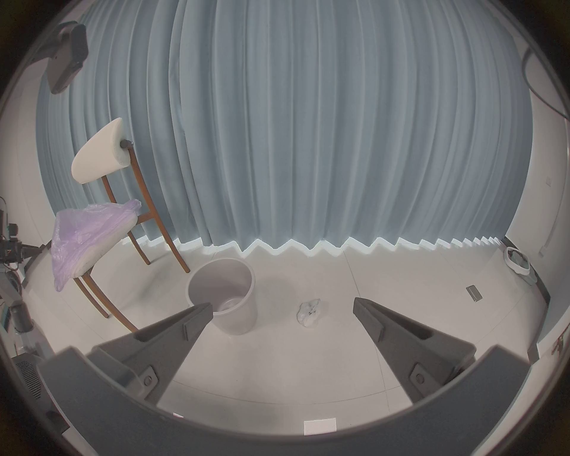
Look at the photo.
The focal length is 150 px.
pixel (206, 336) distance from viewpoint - 19.5 in
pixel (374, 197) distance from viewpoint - 29.2 in
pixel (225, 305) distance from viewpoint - 24.1 in
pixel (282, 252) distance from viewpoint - 36.2 in
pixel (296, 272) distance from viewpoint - 30.8 in
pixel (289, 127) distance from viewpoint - 24.5 in
